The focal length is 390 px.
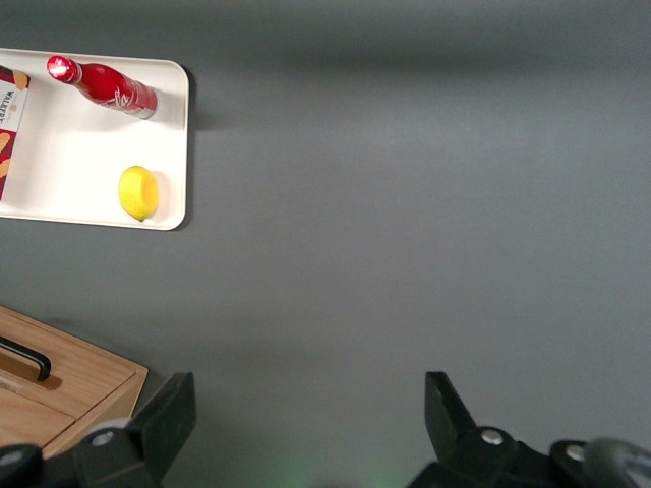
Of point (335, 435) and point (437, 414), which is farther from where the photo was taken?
point (335, 435)

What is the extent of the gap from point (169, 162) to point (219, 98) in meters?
0.131

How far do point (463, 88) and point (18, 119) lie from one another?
2.343 ft

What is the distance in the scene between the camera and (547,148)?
0.617 m

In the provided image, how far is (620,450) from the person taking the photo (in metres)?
0.107

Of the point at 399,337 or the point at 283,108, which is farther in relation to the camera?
the point at 399,337

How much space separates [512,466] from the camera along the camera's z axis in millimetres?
86

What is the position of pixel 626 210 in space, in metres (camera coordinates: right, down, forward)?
(0.478, -0.054, 0.627)

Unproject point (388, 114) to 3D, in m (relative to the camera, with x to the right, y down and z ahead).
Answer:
(0.091, -0.205, 0.616)

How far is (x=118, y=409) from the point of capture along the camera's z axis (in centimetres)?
59.8

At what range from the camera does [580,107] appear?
1.992 feet

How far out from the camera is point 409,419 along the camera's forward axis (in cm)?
68.3

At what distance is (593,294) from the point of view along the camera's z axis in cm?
64.6

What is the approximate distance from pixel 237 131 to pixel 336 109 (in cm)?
16.1

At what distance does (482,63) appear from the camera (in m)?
0.602

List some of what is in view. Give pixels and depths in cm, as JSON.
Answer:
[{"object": "tray", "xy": [61, 153], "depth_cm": 63.7}]

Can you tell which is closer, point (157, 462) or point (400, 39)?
point (157, 462)

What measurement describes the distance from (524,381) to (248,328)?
1.580ft
